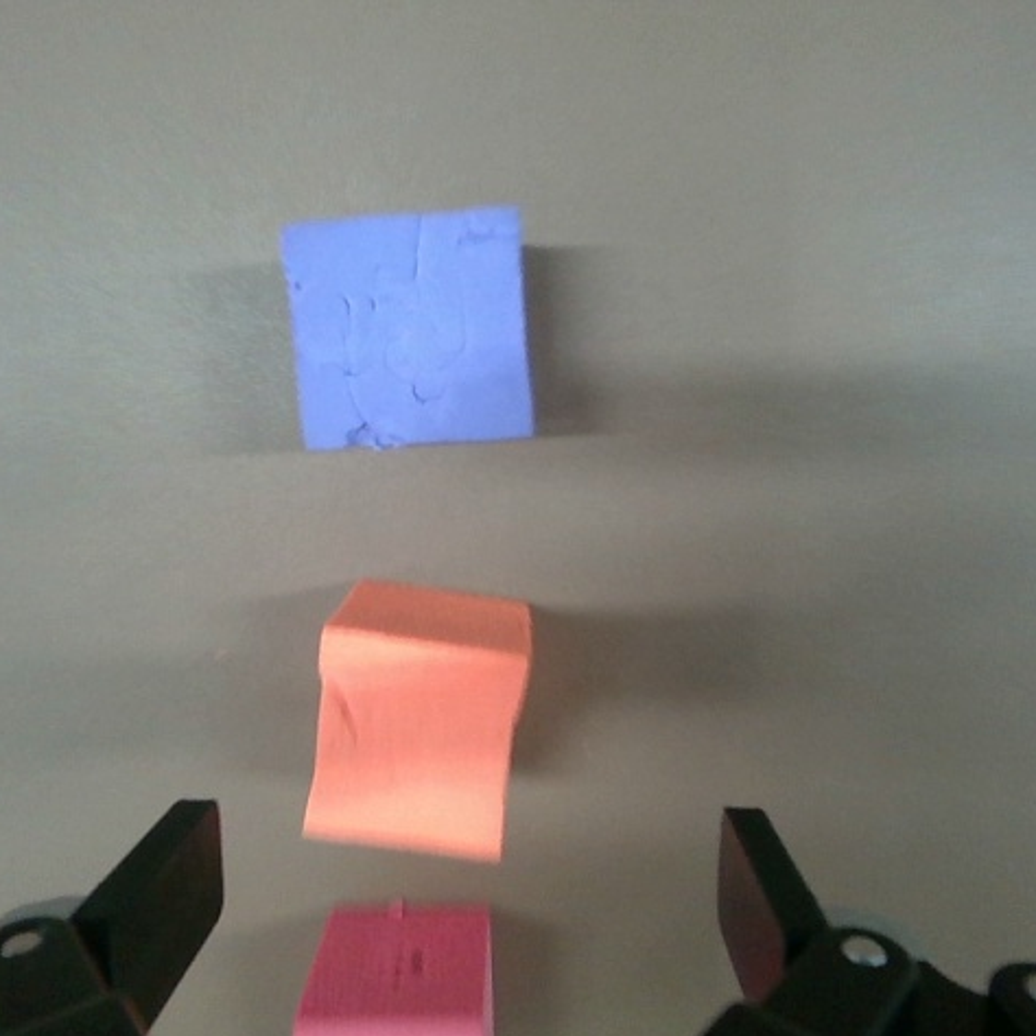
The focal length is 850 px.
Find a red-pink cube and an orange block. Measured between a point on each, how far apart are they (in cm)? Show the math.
Red-pink cube: at (394, 984), depth ≈ 27.9 cm
Orange block: at (416, 713), depth ≈ 24.0 cm
Offset in the image plane ≈ 9.9 cm
Depth offset = 27.9 - 24.0 = 3.9 cm
Straight-line distance = √(offset in the image plane² + depth offset²) = √(9.9² + 3.9²) = 10.6 cm
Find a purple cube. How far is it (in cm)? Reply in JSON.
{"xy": [409, 328], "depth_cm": 22.1}
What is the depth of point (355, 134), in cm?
26.5
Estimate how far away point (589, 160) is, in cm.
26.7
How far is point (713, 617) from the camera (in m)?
0.296
